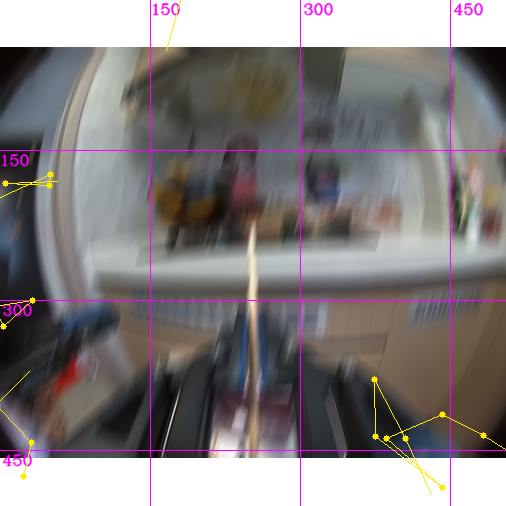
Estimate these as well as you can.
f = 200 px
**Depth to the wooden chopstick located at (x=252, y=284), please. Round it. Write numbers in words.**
fifteen centimetres

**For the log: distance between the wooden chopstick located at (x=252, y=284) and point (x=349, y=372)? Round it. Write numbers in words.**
ten centimetres

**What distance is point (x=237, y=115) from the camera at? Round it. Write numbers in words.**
seventy-three centimetres

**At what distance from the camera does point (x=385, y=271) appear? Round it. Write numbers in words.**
twenty-nine centimetres

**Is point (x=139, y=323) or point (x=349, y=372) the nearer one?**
point (x=349, y=372)

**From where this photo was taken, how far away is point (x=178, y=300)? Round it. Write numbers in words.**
forty-seven centimetres

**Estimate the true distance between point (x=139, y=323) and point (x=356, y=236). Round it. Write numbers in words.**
seventy-three centimetres

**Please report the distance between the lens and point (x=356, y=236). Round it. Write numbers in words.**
forty-four centimetres

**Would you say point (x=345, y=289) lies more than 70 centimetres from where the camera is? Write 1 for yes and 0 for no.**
0

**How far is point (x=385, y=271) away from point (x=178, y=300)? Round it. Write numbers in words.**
forty-seven centimetres

